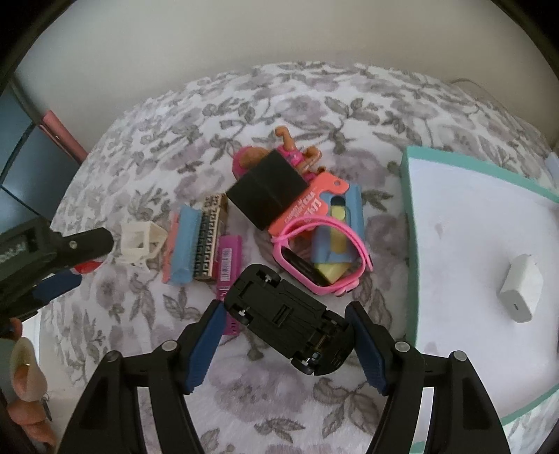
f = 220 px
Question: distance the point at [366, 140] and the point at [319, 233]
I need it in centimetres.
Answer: About 12.6 cm.

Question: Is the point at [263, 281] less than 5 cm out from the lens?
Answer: Nope.

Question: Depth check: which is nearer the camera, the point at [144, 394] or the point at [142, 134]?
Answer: The point at [144, 394].

